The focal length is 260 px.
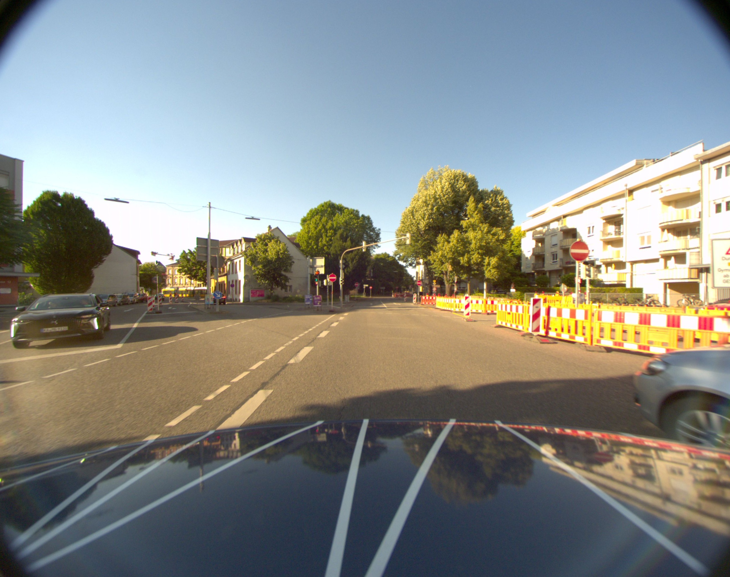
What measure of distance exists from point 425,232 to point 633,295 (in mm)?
22600

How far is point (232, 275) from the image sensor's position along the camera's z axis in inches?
1734

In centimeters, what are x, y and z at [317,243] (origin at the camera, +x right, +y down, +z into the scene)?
(-892, -876, 4685)

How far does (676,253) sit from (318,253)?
4394 cm

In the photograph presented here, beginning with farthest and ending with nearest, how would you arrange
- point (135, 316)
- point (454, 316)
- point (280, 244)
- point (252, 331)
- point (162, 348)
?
point (280, 244) > point (135, 316) > point (454, 316) > point (252, 331) > point (162, 348)

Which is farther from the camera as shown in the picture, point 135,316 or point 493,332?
point 135,316

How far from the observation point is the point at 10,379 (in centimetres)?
541

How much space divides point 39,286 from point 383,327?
5257 centimetres

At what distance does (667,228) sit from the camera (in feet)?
81.4

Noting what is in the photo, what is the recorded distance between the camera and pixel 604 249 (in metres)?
31.1

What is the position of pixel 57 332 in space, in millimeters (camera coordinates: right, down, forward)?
(-9345, 1240, 7757)

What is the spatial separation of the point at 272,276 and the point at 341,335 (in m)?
29.6

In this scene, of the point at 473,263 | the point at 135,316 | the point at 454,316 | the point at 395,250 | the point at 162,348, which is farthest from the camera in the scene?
the point at 395,250

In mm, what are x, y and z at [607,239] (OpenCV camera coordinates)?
(28137, -6077, 29914)

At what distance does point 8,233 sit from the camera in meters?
16.1

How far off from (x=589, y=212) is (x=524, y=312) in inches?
1454

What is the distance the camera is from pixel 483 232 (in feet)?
84.7

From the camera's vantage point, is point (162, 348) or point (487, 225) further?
point (487, 225)

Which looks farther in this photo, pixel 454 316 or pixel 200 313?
pixel 200 313

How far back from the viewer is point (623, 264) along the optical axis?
29848 millimetres

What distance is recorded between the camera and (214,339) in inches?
360

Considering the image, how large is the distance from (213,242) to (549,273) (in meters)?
46.8

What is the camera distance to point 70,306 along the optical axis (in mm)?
10326
